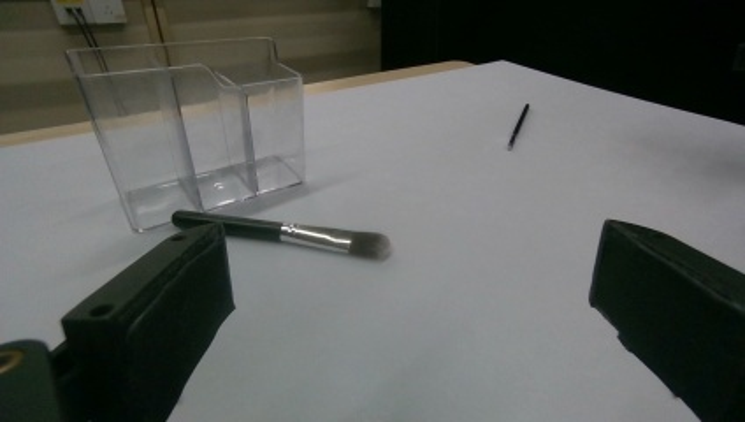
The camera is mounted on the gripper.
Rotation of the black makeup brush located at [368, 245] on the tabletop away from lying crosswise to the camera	8°
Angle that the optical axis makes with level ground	35°
